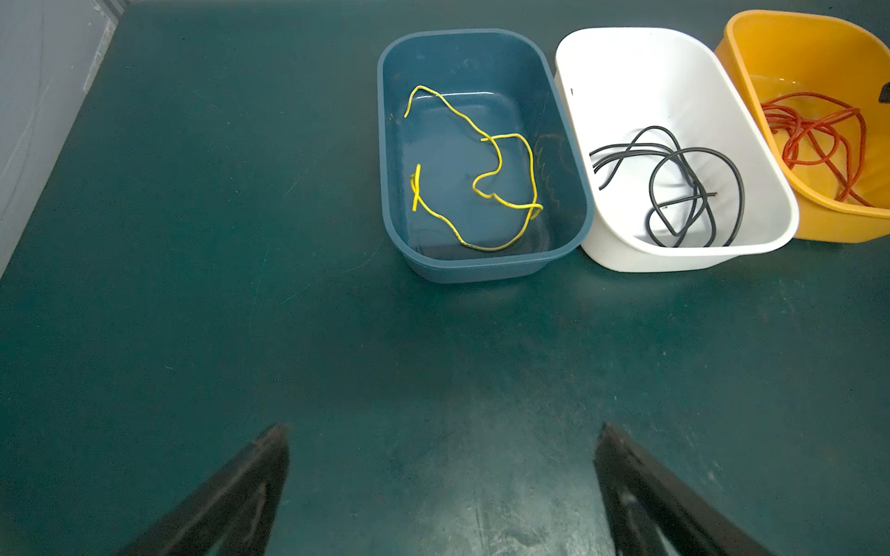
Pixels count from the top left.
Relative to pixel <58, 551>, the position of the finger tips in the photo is higher.
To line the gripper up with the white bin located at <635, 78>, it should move 23 cm to the right and 11 cm up.
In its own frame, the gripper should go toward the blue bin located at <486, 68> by 6 cm to the right and 12 cm up.
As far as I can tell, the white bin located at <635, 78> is 36 cm from the camera.
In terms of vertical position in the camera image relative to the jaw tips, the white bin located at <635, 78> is further up.
